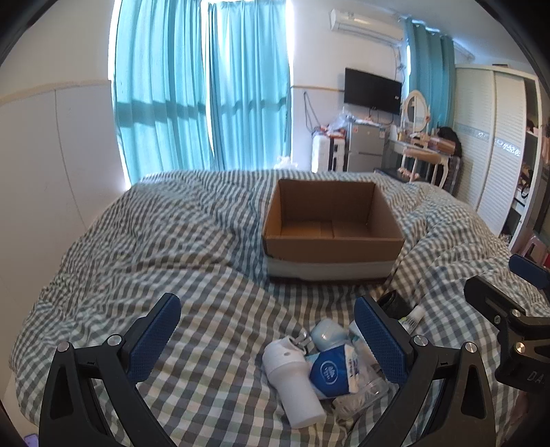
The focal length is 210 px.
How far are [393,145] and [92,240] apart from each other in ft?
8.51

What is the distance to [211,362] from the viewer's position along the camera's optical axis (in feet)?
0.56

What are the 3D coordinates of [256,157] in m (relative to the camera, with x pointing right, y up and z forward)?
(-0.119, 0.931, 2.394)

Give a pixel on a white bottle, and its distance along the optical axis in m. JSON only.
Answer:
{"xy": [292, 382], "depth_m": 0.163}

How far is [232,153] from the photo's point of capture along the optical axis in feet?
7.70

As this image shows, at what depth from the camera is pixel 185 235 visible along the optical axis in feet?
1.19

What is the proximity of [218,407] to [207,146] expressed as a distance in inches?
92.19

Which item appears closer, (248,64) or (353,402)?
(353,402)

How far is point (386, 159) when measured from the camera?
6.549ft

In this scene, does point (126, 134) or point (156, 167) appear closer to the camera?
point (126, 134)

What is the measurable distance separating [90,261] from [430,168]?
3.13 meters

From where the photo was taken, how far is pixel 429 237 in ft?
1.22

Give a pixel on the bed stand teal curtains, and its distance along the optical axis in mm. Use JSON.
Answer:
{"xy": [206, 89], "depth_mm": 1841}

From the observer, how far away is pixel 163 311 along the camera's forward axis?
83mm

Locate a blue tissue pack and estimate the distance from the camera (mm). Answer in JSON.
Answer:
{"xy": [332, 370], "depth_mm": 167}

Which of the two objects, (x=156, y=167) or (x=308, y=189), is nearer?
(x=308, y=189)

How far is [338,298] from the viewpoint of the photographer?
329mm

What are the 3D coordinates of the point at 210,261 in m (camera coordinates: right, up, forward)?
(-0.089, -0.040, 0.323)

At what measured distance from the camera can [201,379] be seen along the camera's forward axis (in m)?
0.15

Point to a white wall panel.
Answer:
(41, 165)

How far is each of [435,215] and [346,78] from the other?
204.0 centimetres
